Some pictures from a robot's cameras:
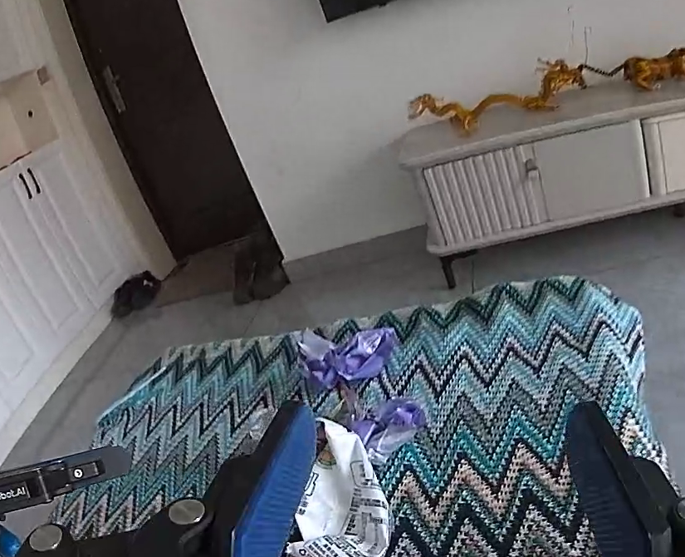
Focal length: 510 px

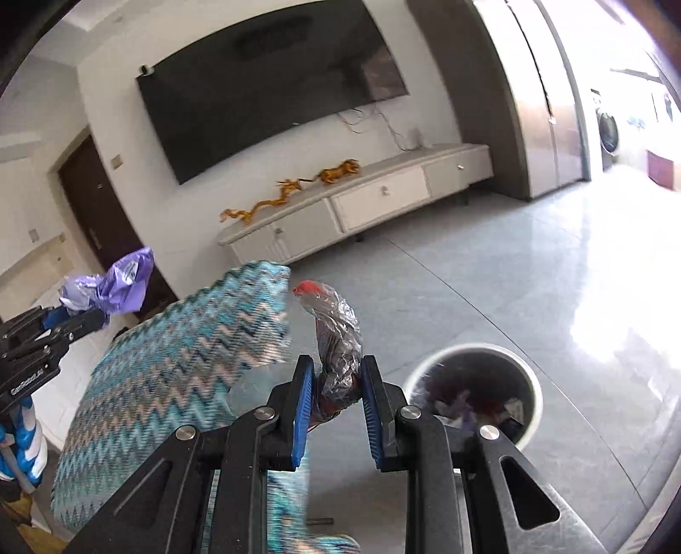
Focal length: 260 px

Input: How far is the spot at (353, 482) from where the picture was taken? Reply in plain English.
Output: Approximately 54 cm.
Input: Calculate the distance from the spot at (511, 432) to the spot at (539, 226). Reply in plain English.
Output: They're about 127 cm apart.
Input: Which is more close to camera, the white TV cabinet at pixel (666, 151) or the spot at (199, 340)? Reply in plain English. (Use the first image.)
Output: The white TV cabinet at pixel (666, 151) is nearer the lens.
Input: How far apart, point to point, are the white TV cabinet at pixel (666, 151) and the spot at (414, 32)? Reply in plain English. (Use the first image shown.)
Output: About 78 cm apart.
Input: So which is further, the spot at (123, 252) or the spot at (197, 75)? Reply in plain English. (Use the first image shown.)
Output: The spot at (123, 252) is further away.
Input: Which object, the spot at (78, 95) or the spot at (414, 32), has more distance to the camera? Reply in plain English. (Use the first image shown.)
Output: The spot at (78, 95) is the more distant one.
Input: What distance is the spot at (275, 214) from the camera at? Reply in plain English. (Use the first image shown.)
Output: Depth: 181 cm.
